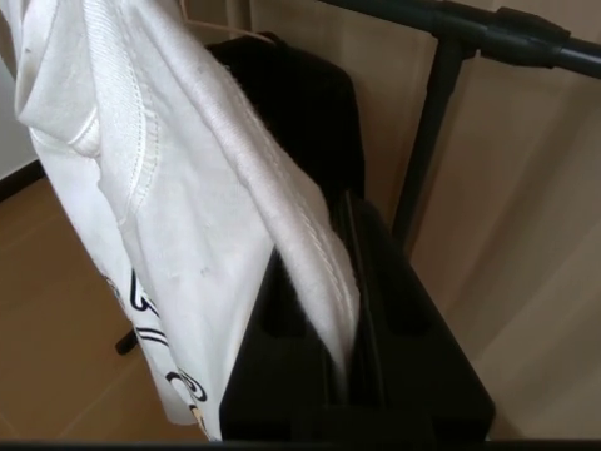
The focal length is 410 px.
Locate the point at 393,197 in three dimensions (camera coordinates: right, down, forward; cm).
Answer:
(18.7, -5.6, 81.6)

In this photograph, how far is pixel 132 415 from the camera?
1.237m

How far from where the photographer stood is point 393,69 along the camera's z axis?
2.038ft

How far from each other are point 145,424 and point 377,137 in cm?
109.2

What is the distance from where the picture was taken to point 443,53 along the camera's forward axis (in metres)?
0.306

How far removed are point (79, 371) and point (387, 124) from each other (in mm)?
1260

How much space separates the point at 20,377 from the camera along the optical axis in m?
1.308

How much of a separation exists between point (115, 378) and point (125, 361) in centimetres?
6.4

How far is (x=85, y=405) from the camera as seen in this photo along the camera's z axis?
4.113 feet

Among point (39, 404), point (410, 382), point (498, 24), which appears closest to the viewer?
point (410, 382)

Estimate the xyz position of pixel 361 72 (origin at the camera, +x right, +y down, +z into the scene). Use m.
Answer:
(0.099, -0.250, 0.659)

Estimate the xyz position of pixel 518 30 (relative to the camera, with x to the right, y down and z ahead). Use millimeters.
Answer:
(146, -130, 268)

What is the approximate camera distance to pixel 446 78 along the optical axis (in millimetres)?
319

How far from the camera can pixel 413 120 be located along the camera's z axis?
0.665 m

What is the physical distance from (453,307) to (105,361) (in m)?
1.125

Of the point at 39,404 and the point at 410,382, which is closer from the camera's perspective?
the point at 410,382

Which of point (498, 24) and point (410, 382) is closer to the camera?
point (410, 382)

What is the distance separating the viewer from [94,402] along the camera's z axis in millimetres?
1260

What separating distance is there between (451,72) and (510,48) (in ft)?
0.158

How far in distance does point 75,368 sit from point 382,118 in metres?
1.271

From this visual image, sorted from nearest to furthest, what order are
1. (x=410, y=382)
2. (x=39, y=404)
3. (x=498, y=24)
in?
(x=410, y=382) → (x=498, y=24) → (x=39, y=404)

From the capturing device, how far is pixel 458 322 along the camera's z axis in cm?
92.6
